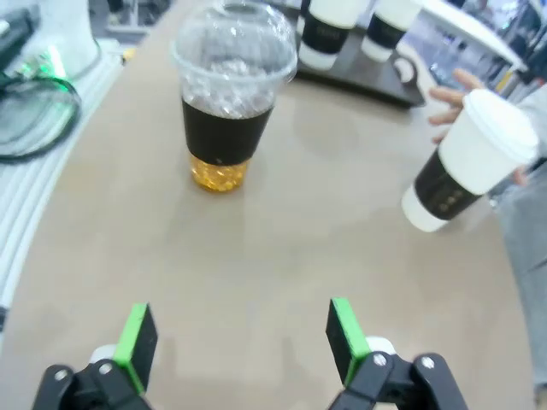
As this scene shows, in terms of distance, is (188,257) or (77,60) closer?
(188,257)

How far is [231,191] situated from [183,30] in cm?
17.1

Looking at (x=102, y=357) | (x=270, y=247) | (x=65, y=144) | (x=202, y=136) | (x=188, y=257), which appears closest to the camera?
(x=102, y=357)

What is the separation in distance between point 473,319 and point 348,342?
28.9 centimetres

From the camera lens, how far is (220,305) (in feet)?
0.81

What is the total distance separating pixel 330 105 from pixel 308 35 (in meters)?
0.12

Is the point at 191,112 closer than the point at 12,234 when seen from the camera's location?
Yes

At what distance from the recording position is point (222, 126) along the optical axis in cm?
21.7

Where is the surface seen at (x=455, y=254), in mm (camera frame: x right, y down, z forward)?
(223, 52, 333)

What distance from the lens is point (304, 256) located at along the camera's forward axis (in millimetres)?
288

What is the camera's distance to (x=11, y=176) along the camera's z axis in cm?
39.8

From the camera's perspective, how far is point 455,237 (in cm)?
34.9

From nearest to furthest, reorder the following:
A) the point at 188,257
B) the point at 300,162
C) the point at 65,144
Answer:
1. the point at 188,257
2. the point at 300,162
3. the point at 65,144

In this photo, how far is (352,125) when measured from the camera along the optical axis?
1.359ft

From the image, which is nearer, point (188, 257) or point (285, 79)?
point (285, 79)

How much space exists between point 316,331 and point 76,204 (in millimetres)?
255

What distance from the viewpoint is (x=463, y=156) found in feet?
0.82

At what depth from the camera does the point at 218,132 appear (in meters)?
0.22

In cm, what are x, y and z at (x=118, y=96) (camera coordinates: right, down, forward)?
(-20.3, -15.2, 34.9)

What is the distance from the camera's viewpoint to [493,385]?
247 mm

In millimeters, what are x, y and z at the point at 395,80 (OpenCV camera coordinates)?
(233, -254, 527)

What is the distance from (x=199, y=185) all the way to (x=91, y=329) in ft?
0.56

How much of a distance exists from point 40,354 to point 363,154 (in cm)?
41.7
